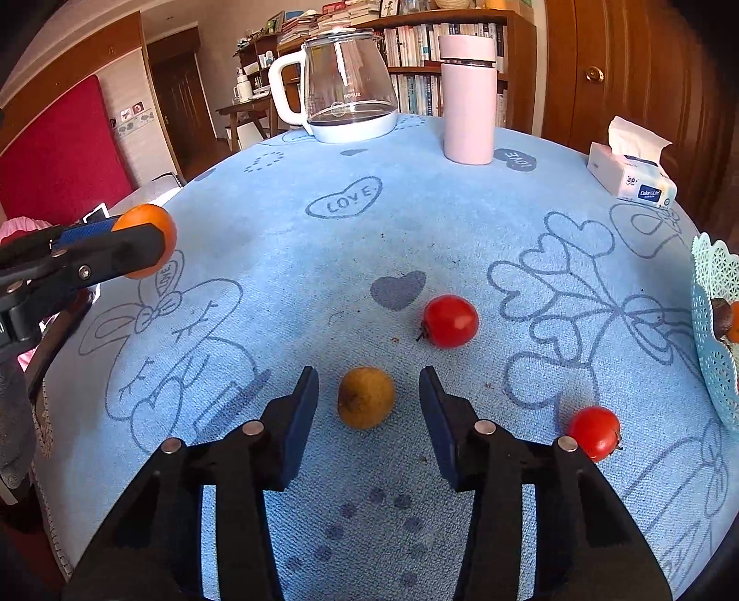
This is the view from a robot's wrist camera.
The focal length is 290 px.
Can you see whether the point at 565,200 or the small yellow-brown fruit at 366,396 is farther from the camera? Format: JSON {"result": "point at 565,200"}
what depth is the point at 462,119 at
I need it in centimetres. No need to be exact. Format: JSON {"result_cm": 26}
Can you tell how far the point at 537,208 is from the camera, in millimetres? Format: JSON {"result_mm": 221}
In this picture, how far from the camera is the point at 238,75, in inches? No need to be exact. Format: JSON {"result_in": 75}
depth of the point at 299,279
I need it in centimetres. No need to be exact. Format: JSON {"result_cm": 19}
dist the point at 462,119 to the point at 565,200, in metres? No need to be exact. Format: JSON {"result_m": 0.14}
